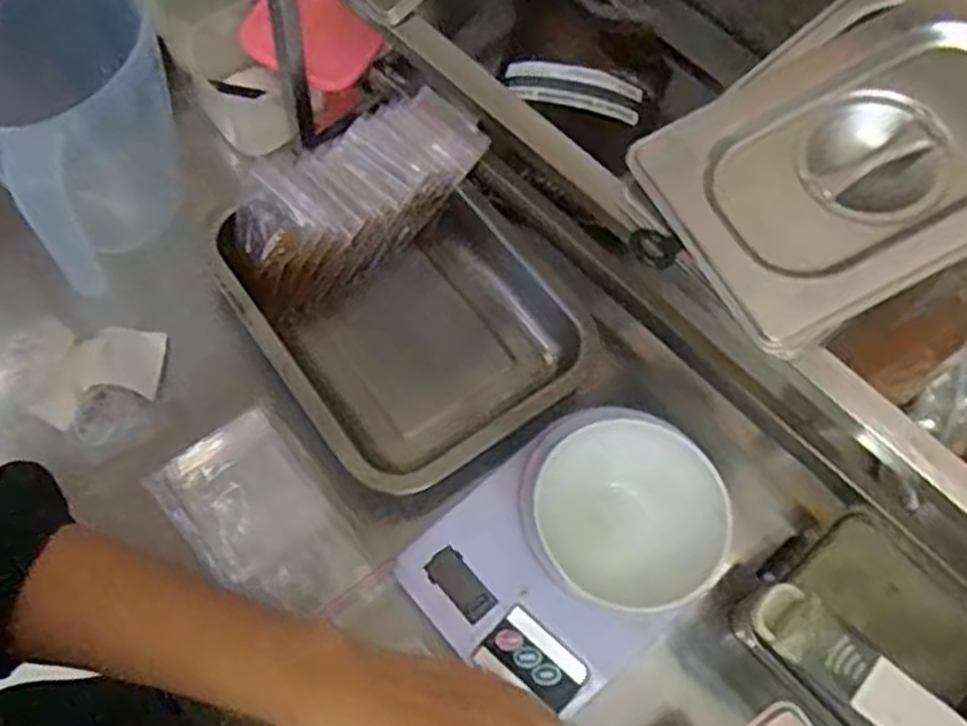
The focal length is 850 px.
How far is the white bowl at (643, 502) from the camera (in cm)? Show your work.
Edges: (531, 513), (733, 514)
True span ≈ 12.1 cm
Apparent span = √((733 − 531)² + (514 − 513)²) = 202 px
Distance from the camera = focal length × true span / apparent span = 850 × 12.1 / 202 = 50.9 cm
